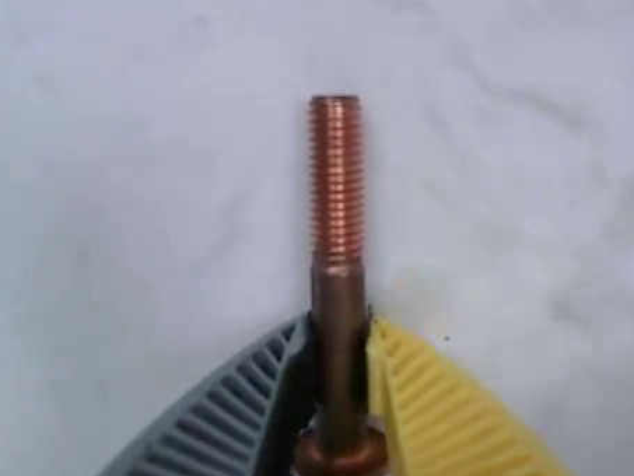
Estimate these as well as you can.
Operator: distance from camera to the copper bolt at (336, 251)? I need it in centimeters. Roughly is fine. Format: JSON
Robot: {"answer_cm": 12}
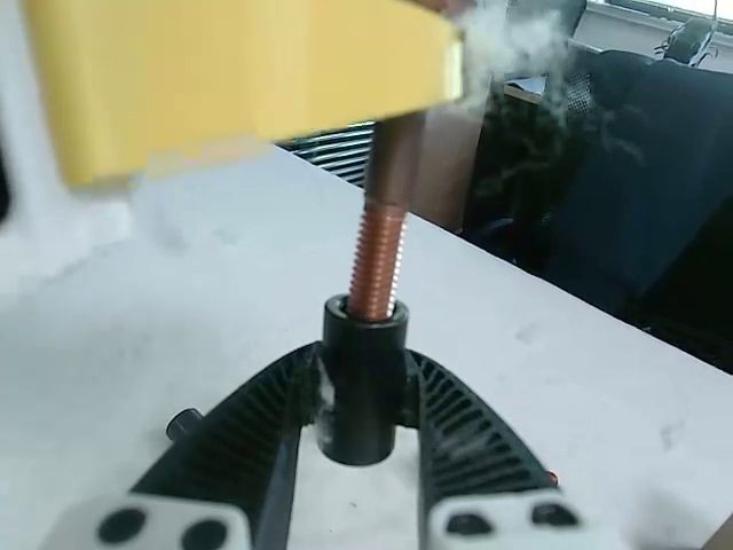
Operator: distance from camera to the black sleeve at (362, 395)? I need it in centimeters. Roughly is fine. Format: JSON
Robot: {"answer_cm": 12}
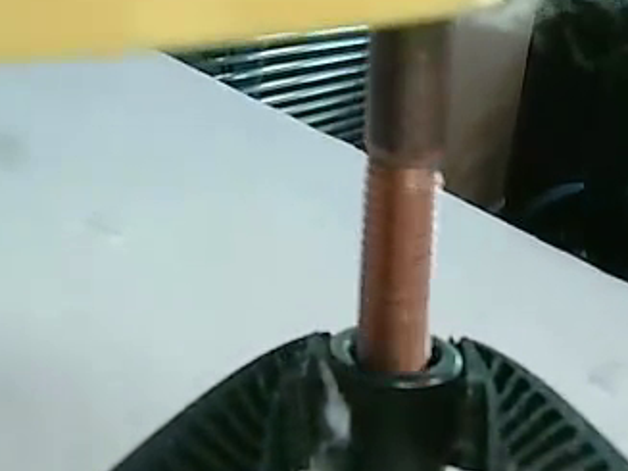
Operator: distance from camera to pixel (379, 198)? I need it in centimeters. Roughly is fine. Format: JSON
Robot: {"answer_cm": 11}
